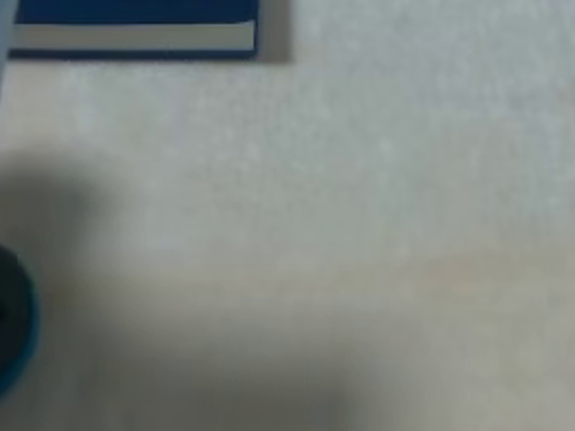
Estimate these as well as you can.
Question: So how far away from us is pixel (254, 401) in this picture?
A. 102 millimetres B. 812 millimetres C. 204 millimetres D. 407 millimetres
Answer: D

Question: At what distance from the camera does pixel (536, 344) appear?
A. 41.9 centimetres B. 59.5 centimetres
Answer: A

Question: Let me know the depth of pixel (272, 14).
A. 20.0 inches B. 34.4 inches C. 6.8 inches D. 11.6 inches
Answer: A

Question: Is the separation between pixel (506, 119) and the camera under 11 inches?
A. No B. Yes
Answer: A

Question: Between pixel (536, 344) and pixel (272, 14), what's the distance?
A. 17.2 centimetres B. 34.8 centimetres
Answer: A

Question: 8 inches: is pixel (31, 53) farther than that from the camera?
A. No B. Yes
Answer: B

